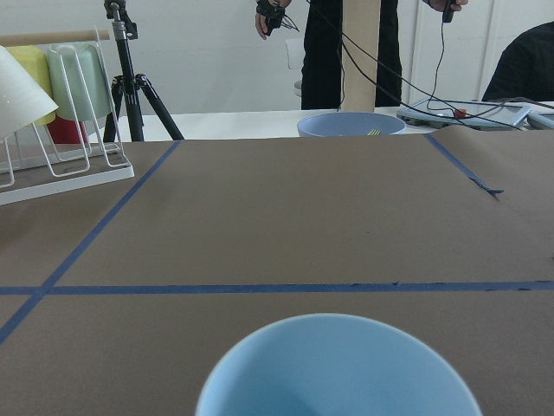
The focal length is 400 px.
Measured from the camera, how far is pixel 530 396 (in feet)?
0.682

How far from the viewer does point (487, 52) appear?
2340 mm

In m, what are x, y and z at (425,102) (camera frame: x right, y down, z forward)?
(0.431, -0.314, 1.173)

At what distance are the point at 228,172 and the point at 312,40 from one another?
3.790 feet

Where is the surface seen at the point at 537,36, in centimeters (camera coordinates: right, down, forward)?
(90.7, -60.4, 139.2)

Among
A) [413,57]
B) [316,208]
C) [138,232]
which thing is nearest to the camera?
[138,232]

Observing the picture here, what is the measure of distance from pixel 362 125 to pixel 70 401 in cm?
71.2

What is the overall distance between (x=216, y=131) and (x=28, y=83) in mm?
682

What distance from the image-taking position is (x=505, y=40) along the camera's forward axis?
2.311 meters

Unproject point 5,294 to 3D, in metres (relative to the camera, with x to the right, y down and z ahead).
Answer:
(-0.207, 0.064, 0.305)

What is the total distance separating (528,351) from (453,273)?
0.265 feet

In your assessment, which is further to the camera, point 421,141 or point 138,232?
point 421,141

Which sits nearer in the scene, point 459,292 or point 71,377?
point 71,377

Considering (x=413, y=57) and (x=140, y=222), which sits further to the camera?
(x=413, y=57)

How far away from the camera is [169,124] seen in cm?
86.9

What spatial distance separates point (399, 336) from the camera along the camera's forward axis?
0.175 m

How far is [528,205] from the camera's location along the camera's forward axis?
1.319 feet

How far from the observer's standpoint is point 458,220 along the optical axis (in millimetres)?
380

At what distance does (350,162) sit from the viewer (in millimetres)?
538

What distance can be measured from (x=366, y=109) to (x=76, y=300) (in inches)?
41.64

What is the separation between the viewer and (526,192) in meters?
0.429

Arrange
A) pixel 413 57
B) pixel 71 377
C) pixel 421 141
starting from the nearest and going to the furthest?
pixel 71 377
pixel 421 141
pixel 413 57

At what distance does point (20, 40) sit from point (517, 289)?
552 mm
